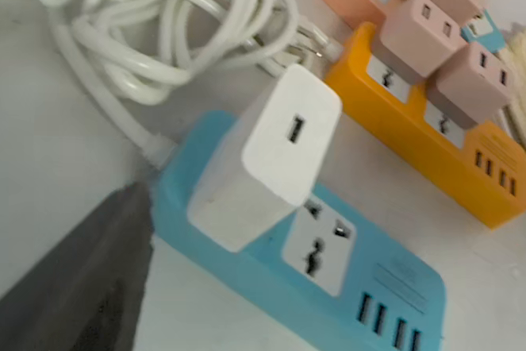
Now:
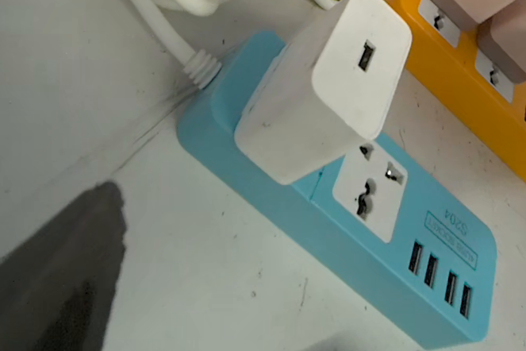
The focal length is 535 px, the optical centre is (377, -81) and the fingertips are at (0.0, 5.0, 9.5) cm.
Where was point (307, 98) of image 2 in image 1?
[241, 174]
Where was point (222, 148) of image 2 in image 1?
[177, 223]
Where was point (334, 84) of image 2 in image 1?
[263, 159]
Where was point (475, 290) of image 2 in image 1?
[424, 333]
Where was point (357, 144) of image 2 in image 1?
[297, 208]
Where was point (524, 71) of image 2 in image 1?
[472, 117]
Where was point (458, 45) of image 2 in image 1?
[407, 99]
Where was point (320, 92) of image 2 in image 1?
[250, 168]
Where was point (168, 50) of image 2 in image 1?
[127, 136]
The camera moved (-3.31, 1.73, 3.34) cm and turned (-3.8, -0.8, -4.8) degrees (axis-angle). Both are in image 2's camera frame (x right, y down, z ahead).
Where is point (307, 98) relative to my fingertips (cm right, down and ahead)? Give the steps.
In image 1: (241, 174)
Lens distortion: small
Without the rotation = (241, 174) rotated by (3.8, 0.8, 4.8) degrees = (234, 120)
Shift in x = 234 − 307 = -73 px
Pixels from centre = 234 − 377 = -143 px
Depth = (focal length × move right − pixels from centre × move ahead) / shift = (535 × (-3.31) − (-143) × 3.34) / (-73) = (-1770.85 − (-477.62)) / (-73) = -1293.23 / (-73) = 17.7 cm
Right of the camera ≈ -2.3 cm
Down from the camera ≈ 5.6 cm
Offset = (right, down, depth) − fingertips = (-2.3, 5.6, 17.7) − (0.0, 5.0, 9.5) = (-2.3, 0.6, 8.2) cm
Between the fingers? no
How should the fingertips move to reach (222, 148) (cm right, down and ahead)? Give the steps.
In image 1: (177, 223)
Lens distortion: small
Without the rotation = (177, 223) rotated by (3.8, 0.8, 4.8) degrees = (170, 160)
Shift in x = 170 − 222 = -52 px
Pixels from centre = 170 − 377 = -207 px
Depth = (focal length × move right − pixels from centre × move ahead) / shift = (535 × (-3.31) − (-207) × 3.34) / (-52) = (-1770.85 − (-691.38)) / (-52) = -1079.47 / (-52) = 20.8 cm
Right of the camera ≈ -6.0 cm
Down from the camera ≈ 8.4 cm
Offset = (right, down, depth) − fingertips = (-6.0, 8.4, 20.8) − (0.0, 5.0, 9.5) = (-6.0, 3.4, 11.3) cm
Between the fingers? no
